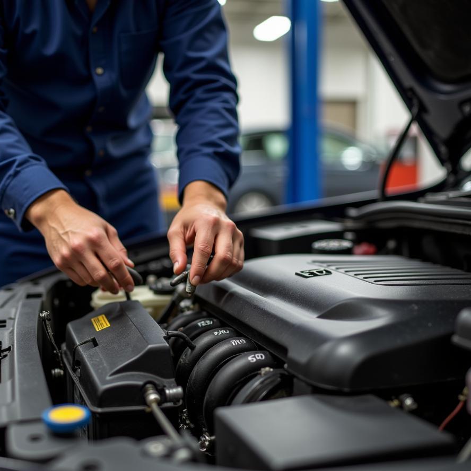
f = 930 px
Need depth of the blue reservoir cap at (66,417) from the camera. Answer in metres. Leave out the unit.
1.011

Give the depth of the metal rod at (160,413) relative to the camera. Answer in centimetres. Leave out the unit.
109.5

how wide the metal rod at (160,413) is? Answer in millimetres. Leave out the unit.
12

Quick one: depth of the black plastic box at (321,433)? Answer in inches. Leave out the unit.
39.4

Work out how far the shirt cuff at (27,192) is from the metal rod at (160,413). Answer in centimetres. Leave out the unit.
53.8

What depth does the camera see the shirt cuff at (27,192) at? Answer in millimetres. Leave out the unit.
1479

